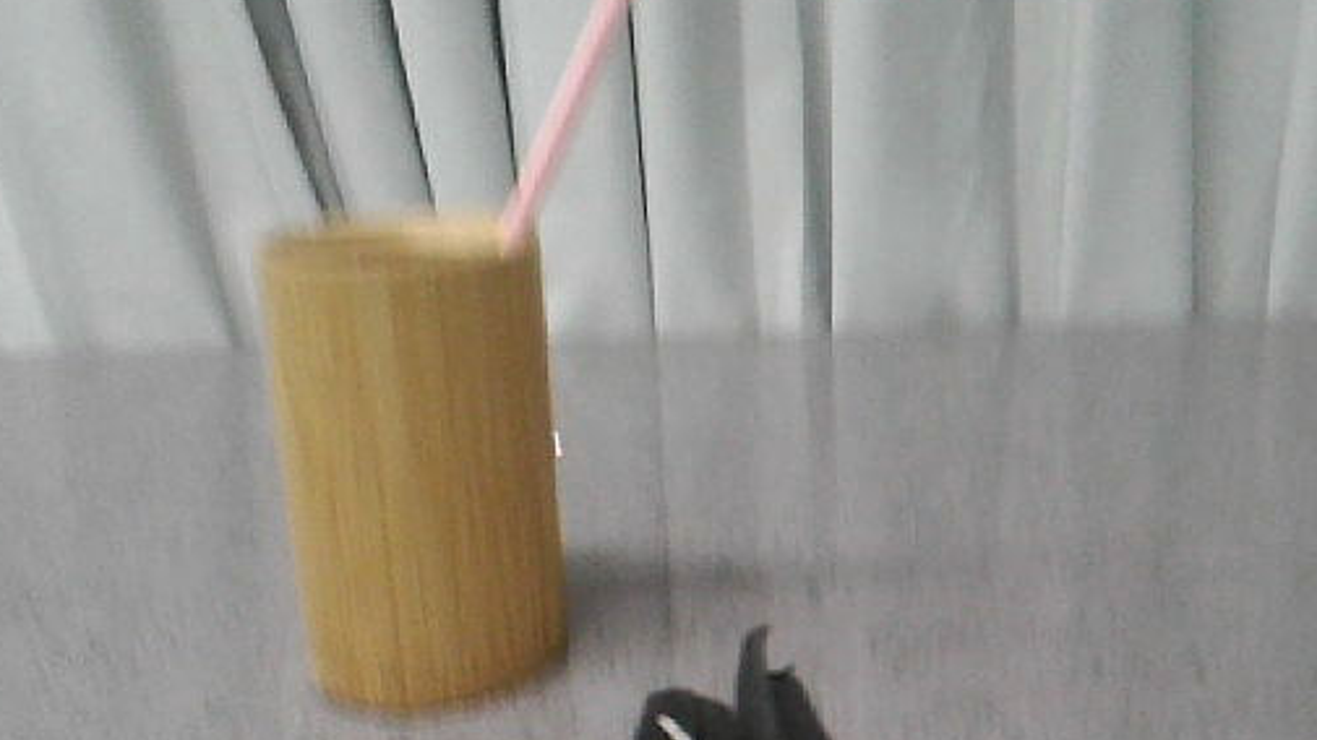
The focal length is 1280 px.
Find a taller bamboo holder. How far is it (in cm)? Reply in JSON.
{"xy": [408, 358], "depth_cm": 34.4}
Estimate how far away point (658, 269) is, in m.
0.78
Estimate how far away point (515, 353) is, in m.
0.36
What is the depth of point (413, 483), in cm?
35.5
